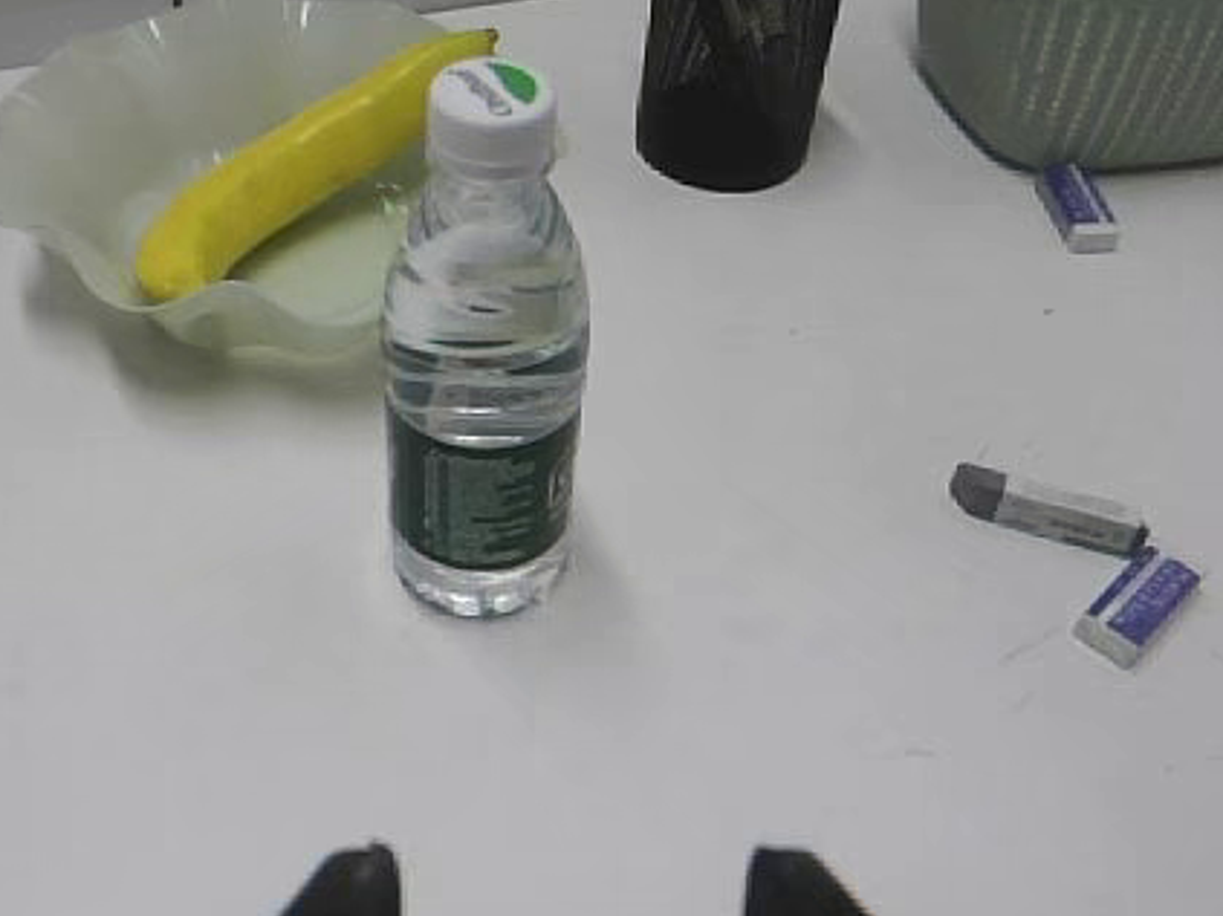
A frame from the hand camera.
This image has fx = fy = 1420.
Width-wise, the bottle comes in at 5.5 cm.
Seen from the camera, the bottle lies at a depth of 37.4 cm.
